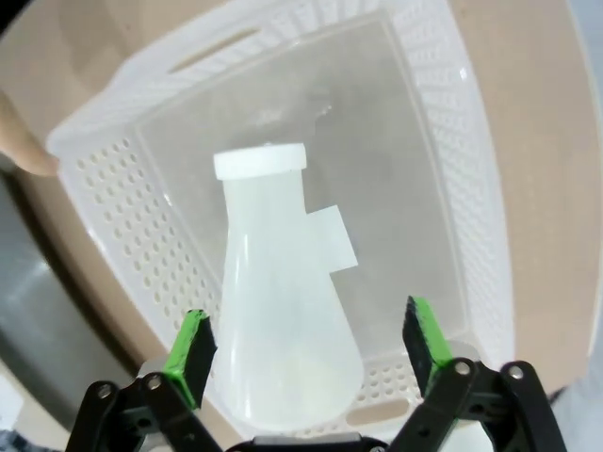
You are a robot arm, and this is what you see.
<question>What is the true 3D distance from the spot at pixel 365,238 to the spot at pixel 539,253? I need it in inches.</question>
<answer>Approximately 6.0 inches</answer>
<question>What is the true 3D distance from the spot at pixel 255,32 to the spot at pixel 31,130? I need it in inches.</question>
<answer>Approximately 9.0 inches</answer>
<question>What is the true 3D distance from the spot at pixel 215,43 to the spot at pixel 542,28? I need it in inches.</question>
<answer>Approximately 8.5 inches</answer>
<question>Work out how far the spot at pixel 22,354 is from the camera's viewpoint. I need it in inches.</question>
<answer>Approximately 14.3 inches</answer>
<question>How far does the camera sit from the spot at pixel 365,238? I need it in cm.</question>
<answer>Approximately 24.4 centimetres</answer>
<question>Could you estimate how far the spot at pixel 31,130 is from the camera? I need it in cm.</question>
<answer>Approximately 22.2 centimetres</answer>
